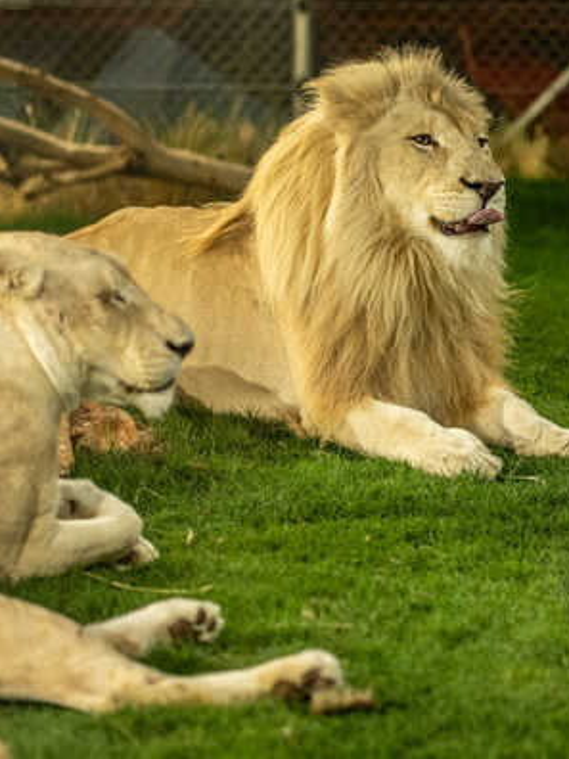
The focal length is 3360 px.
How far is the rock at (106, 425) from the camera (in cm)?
908.6
